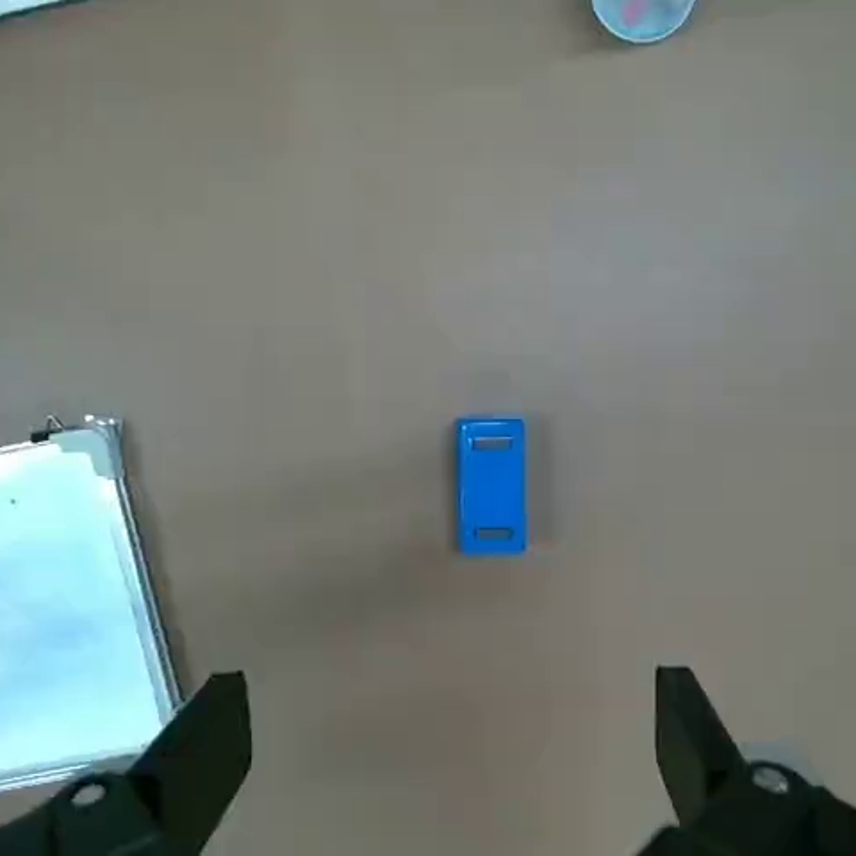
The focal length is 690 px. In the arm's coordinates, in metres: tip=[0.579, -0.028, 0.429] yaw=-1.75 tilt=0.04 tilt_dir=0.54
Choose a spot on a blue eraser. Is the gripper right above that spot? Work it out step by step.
Blue eraser: pixel (491, 441)
Spot straight below the gripper: (500, 458)
Error right in the image ≈ -0.007 m
Error up in the image ≈ 0.014 m
Image right, in the arm's axes = (cos(yaw), sin(yaw)) = (cos(-1.75), sin(-1.75)) = (-0.178, -0.984)
Image up, in the arm's axes = (-sin(yaw), cos(yaw)) = (0.984, -0.178)
Move = error right * image right + error up * image up = -0.007 * (-0.178, -0.984) + 0.014 * (0.984, -0.178) = (0.015, 0.004) m
New position = tip + move = (0.579, -0.028) + (0.015, 0.004) = (0.594, -0.024) m
Length of the move = sqrt(0.015^2 + 0.004^2) = 0.016 m
Lined up (within 0.02 m)? 0.016 < 0.02, so yes
